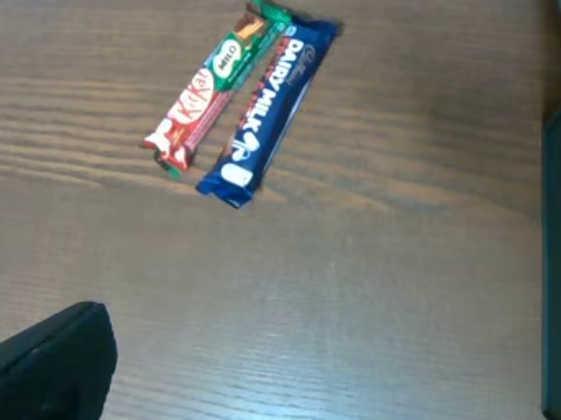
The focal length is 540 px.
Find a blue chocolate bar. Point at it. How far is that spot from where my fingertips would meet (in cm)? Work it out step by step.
Where the fingertips would meet: pixel (346, 333), depth ≈ 9.5 cm
Blue chocolate bar: pixel (237, 174), depth ≈ 35.2 cm
Forward = object depth − fingertip depth = 35.2 − 9.5 = 25.7 cm
Right of the fingertips ≈ -7.5 cm
Down from the fingertips ≈ -1.4 cm
Distance = √(forward² + right² + down²) = √(25.7² + (-7.5)² + (-1.4)²) = 26.8 cm
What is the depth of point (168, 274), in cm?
35.8
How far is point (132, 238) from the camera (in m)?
0.367
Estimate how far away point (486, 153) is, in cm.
36.1
